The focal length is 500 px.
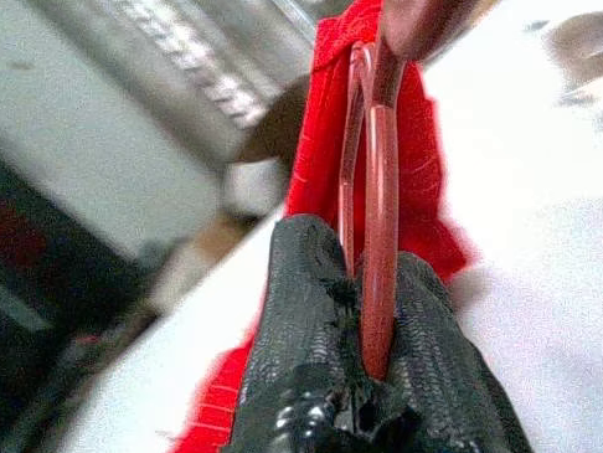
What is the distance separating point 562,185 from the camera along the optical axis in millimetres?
270

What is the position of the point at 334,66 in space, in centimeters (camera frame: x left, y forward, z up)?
(-1.0, 15.2, 4.9)

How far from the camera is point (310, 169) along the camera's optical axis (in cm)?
16.4

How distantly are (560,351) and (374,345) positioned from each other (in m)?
0.172

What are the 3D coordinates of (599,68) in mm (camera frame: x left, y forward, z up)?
(-170, 277, 90)

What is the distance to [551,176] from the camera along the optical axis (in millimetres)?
283

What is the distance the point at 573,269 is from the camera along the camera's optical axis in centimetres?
22.3

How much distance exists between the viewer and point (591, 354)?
0.615 ft

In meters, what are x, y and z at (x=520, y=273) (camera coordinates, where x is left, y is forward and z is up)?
(-0.111, 0.249, -0.024)

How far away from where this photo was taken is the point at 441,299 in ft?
0.251

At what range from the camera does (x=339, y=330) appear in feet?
0.199

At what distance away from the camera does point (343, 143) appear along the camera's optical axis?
159mm

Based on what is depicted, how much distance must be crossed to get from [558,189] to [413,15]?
0.252m

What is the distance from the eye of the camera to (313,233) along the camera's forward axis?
0.086 meters

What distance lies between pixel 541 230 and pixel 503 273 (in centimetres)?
3.1
